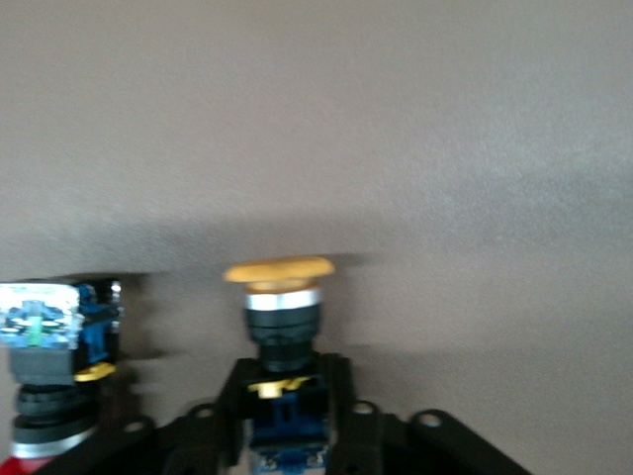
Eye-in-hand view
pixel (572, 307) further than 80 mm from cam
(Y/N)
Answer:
Y
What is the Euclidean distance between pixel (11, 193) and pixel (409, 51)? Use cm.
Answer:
approx. 18.8 cm
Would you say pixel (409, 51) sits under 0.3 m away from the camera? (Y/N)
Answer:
Y
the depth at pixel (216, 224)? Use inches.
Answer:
approx. 6.5 in
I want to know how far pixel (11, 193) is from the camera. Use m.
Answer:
approx. 0.174 m
